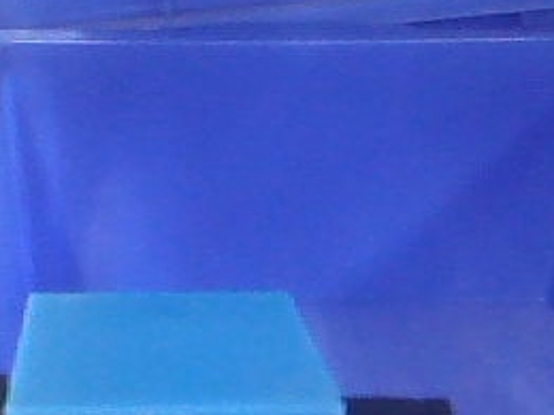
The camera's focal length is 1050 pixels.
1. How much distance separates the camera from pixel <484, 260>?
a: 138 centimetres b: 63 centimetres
b
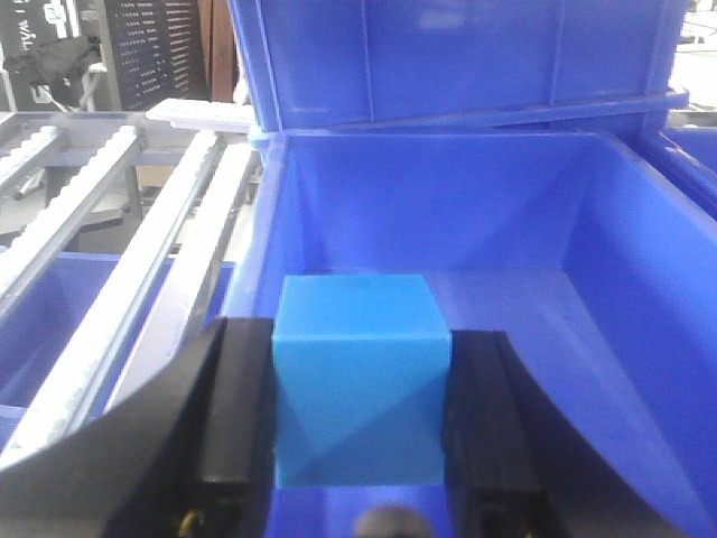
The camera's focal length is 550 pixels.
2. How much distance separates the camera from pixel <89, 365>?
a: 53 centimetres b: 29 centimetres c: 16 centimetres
a
